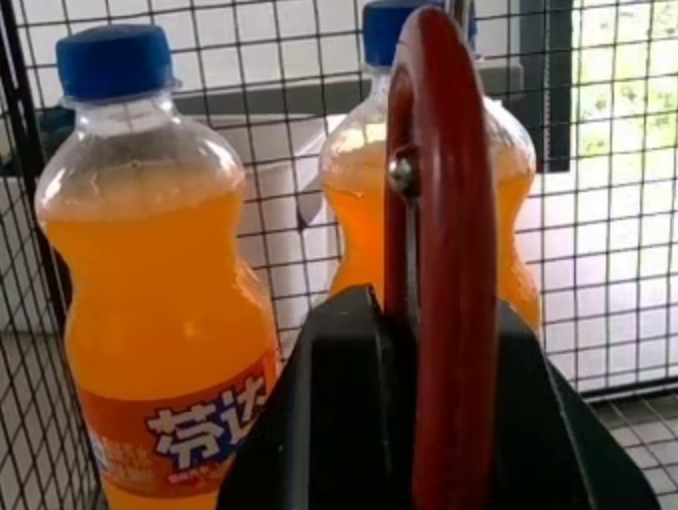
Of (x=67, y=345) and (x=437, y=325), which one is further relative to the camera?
(x=67, y=345)

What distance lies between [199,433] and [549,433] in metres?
0.166

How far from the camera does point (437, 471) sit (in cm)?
6.0

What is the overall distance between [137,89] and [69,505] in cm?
15.3

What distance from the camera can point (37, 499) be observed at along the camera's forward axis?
27.3 cm

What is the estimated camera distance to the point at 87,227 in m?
0.199

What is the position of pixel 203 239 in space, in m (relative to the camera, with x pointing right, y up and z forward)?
(-0.036, 0.004, 0.210)

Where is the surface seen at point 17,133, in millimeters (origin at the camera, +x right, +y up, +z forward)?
(-110, 42, 269)

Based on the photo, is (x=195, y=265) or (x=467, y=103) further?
(x=195, y=265)

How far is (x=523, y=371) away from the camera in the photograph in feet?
0.236

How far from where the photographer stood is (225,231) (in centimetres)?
21.5

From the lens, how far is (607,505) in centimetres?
6.1

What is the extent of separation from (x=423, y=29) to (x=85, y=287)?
0.166 m

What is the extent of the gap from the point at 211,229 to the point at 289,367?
0.140 m

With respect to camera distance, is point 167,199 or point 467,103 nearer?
point 467,103

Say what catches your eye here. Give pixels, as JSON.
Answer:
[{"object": "red bottle opener", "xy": [447, 255]}]

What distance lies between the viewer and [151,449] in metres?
0.218

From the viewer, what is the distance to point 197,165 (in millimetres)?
209
